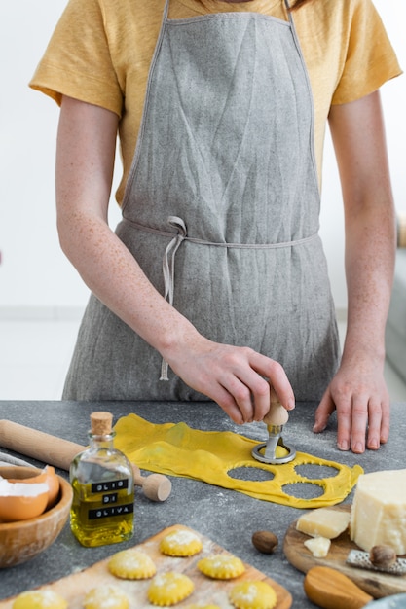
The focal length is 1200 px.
Q1. From where this photo was taken, how far away is the wooden pastry tool with handle located at (274, 435)? No need to be exact.
A1. 5 feet

Q2. From where this photo was taken, how far away is the olive oil bottle located at (101, 488)? No need to be exact.
A2. 4 feet

Q3. From where this photo was taken, how far away is the spot at (263, 33)? No need to be exact.
A3. 6 feet

Q4. From where this photo was taken, how far away is the cheese cube located at (323, 522)? No need to be exact.
A4. 4 feet

Q5. From where this photo was taken, how far away is the spot at (247, 450)? No need to be exact.
A5. 5 feet

